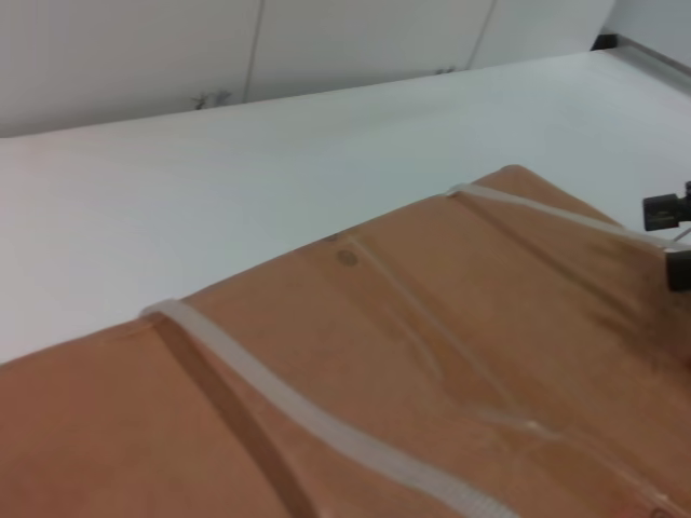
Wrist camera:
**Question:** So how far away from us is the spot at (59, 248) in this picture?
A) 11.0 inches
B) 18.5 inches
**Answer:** B) 18.5 inches

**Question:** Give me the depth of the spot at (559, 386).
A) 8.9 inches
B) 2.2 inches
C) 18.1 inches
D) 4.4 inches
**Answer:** C) 18.1 inches

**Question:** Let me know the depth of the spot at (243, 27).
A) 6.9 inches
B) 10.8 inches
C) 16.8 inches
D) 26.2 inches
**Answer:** D) 26.2 inches

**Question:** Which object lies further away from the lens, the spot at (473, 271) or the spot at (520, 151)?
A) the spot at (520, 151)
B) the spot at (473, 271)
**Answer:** A) the spot at (520, 151)

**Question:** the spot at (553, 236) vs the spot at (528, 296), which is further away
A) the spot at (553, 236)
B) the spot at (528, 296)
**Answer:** A) the spot at (553, 236)

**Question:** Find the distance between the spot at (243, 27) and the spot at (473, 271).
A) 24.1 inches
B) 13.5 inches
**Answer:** B) 13.5 inches

